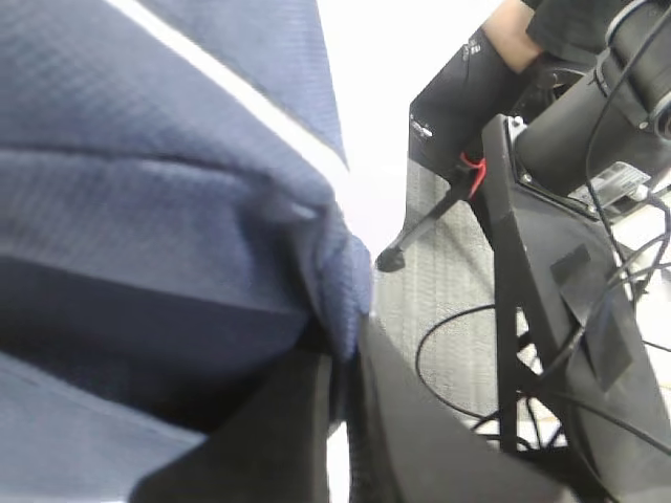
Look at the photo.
* **range to the black stand at (545,293):** 37.4 centimeters
* **the spot at pixel (606,249) range from camera:** 43.8 centimeters
* **range to the spot at pixel (528,57):** 101.5 centimeters
* **the spot at pixel (356,313) camera depth:** 10.4 centimeters
